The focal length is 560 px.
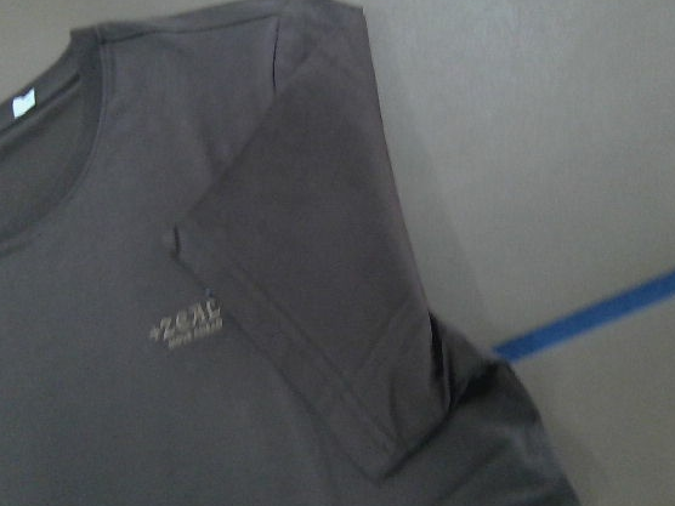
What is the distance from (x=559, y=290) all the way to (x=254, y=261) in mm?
151

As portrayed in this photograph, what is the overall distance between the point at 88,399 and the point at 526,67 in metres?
0.295

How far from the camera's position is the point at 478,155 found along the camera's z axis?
26.9 cm

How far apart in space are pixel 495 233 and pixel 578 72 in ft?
0.273

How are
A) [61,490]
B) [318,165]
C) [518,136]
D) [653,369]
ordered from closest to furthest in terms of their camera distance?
[653,369], [518,136], [318,165], [61,490]

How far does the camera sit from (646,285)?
237 mm

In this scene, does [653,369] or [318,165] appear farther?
[318,165]

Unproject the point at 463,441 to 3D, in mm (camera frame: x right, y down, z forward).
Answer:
(56, 84, 250)

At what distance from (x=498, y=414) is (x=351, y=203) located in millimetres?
122

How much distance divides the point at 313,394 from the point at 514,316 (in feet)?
0.338

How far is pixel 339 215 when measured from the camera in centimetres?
28.6

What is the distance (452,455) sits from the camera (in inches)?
9.89

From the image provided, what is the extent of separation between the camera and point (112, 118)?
34.6 centimetres

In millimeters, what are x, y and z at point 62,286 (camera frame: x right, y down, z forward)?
(-167, 21, 338)

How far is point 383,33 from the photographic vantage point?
0.296 m

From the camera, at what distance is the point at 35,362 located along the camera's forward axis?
33.6 centimetres

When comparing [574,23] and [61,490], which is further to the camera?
[61,490]

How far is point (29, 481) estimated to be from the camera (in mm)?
325

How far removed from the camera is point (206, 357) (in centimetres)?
30.0

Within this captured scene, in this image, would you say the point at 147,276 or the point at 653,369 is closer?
the point at 653,369

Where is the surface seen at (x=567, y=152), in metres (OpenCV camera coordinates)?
(0.104, -0.046, 0.256)

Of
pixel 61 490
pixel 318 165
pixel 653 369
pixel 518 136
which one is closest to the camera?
pixel 653 369

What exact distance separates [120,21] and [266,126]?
0.134 metres
